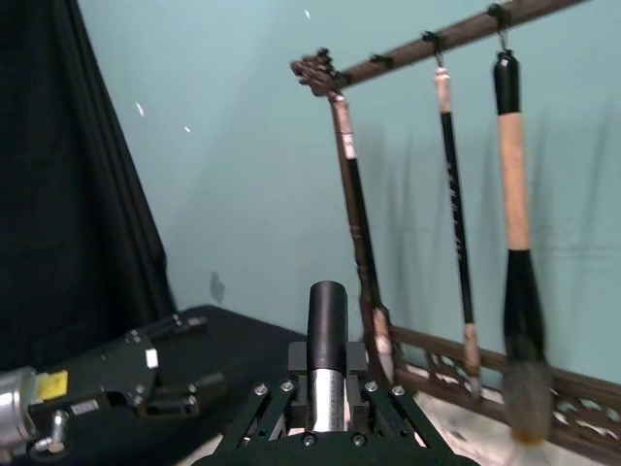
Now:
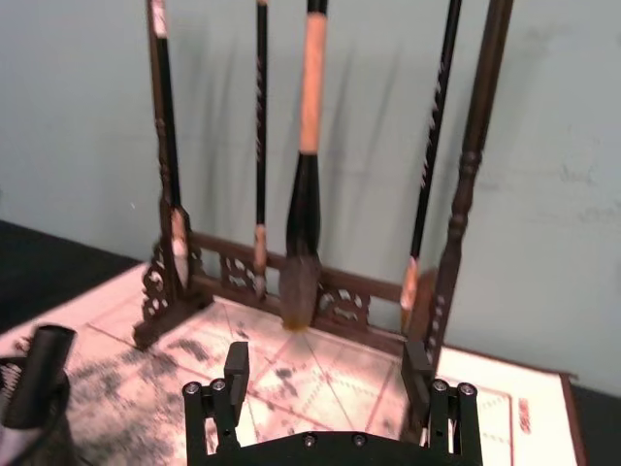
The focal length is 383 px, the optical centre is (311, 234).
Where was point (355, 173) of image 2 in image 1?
[570, 248]
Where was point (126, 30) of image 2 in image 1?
[314, 146]
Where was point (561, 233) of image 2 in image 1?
out of view
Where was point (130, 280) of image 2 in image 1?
hidden
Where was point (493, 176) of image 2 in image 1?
out of view
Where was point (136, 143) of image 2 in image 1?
[328, 239]
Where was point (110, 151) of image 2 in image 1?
[307, 248]
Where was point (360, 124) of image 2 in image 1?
[567, 194]
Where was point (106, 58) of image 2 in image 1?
[299, 172]
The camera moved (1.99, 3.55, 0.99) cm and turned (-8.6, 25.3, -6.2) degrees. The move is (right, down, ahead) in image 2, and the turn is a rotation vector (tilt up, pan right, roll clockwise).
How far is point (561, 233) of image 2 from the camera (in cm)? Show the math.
In image 1: out of view, so can't triangulate
Estimated depth ≈ 33.0 cm
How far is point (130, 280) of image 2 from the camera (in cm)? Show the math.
In image 1: hidden, so can't triangulate
Estimated depth ≈ 50.4 cm
